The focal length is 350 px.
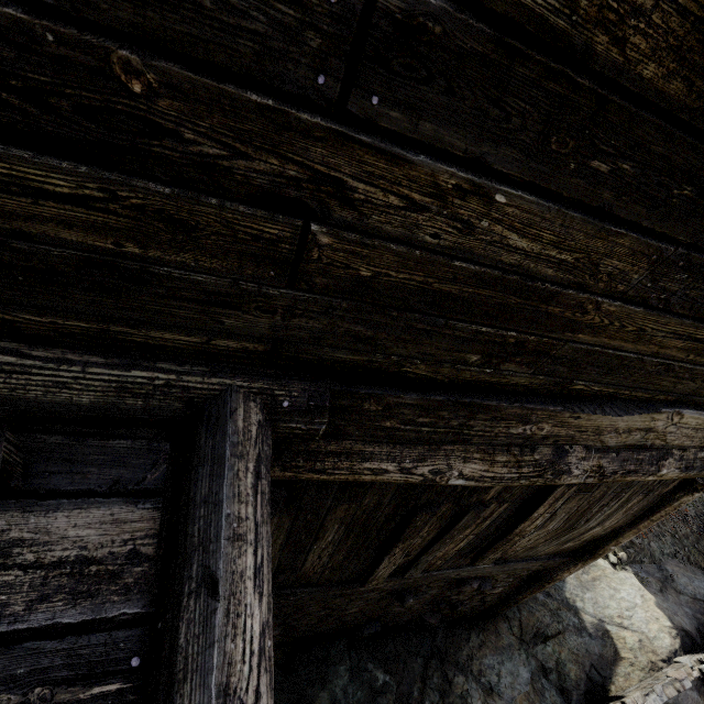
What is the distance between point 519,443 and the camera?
8.08 feet

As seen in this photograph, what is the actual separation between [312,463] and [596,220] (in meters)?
1.79

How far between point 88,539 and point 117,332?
77cm

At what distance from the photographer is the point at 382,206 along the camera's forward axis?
1144mm

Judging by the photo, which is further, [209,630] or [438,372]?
[438,372]

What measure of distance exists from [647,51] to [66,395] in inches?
86.0

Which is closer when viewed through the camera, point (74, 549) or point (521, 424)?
point (74, 549)

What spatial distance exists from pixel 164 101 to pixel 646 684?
10.6 metres

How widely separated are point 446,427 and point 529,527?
2.04m

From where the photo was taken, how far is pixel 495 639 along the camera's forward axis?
6488 millimetres

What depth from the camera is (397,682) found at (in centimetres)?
564

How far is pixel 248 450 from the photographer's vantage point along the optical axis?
4.91 feet

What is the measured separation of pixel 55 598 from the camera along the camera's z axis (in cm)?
117

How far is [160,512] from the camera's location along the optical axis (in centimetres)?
141

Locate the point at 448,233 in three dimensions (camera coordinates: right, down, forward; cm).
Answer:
(34, -42, 126)

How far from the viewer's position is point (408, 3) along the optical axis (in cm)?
78

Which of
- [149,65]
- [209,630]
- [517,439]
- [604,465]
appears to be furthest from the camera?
[604,465]

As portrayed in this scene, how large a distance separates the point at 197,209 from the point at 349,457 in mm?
1585

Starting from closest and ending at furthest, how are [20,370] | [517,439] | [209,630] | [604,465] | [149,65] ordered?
[149,65] → [209,630] → [20,370] → [517,439] → [604,465]

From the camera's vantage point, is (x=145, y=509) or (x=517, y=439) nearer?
(x=145, y=509)

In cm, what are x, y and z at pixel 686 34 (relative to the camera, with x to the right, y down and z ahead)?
(85, -80, 89)

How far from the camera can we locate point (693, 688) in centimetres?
752

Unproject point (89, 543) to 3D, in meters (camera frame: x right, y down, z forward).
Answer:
(-0.95, 0.70, 1.28)
